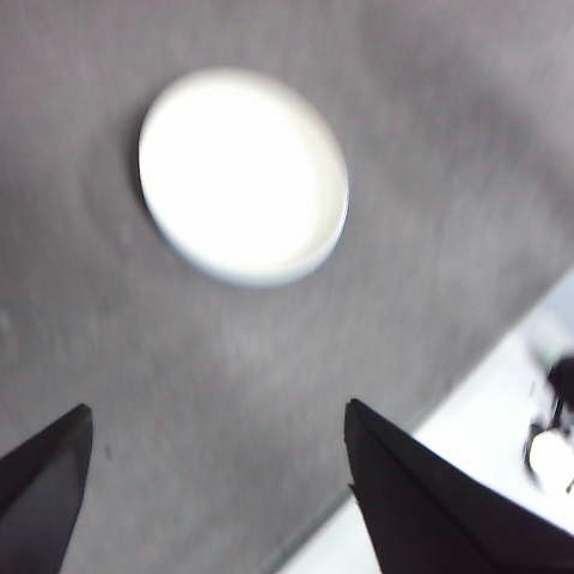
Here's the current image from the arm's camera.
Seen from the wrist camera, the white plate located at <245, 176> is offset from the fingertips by 2.3 cm right.
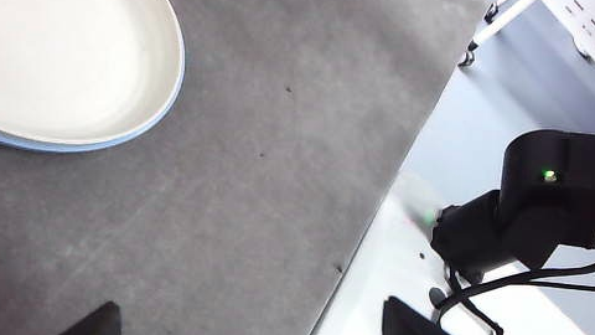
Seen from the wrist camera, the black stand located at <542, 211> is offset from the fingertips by 19.7 cm right.
